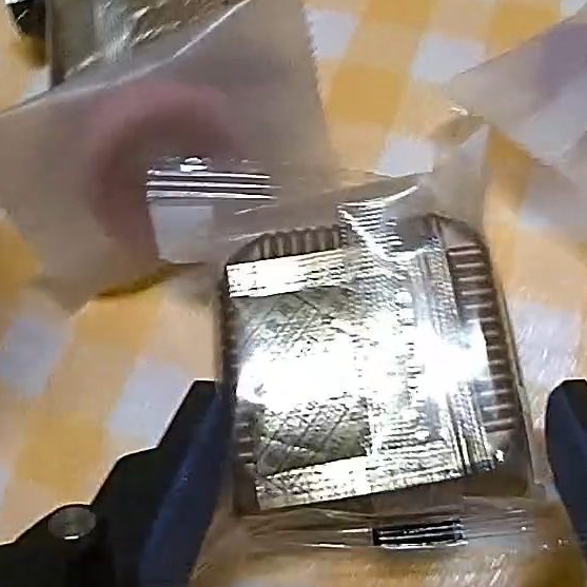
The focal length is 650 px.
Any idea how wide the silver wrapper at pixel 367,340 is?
Around 0.053 metres
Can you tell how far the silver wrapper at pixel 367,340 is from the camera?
Around 0.117 metres
